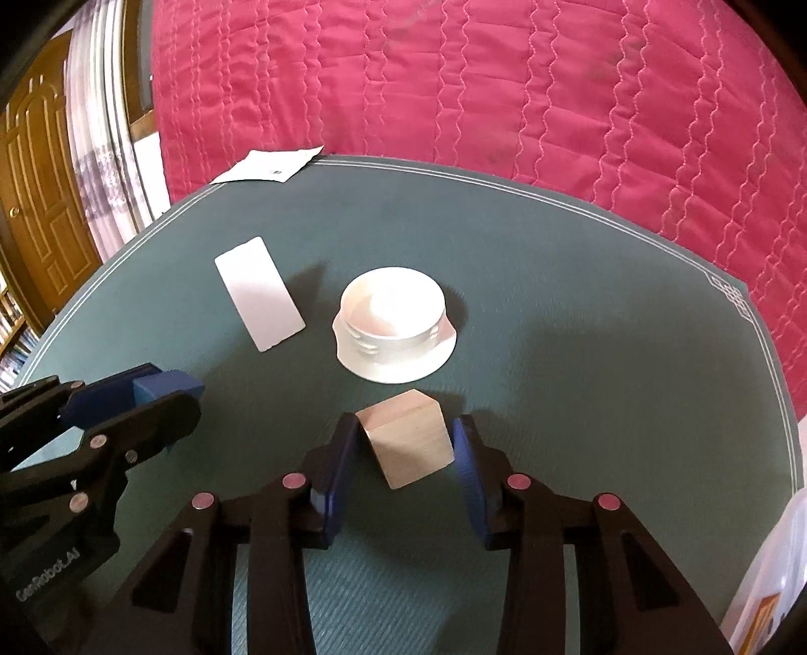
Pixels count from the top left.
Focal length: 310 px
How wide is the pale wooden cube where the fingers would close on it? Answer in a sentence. My estimate is 2.9 cm.
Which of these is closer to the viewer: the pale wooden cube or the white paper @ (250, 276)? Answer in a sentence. The closer one is the pale wooden cube.
